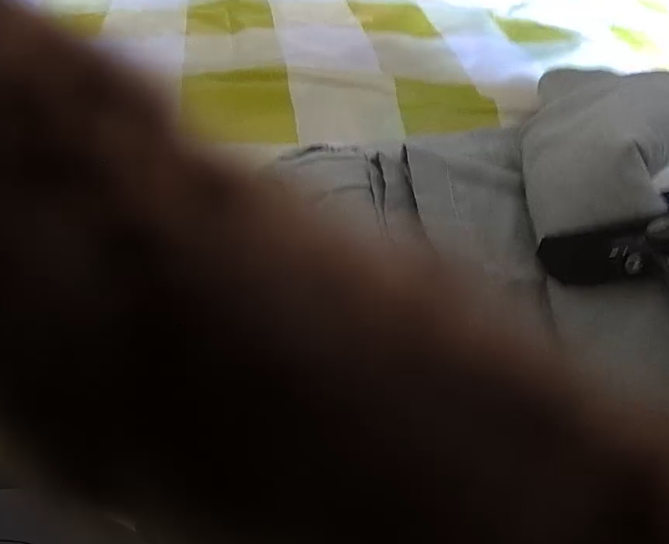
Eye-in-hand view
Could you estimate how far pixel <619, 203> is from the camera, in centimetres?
roughly 16.3 centimetres
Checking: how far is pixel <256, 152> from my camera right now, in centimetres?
roughly 25.2 centimetres
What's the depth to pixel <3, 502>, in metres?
roughly 0.068 metres
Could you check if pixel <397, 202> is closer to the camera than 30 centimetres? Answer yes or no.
yes
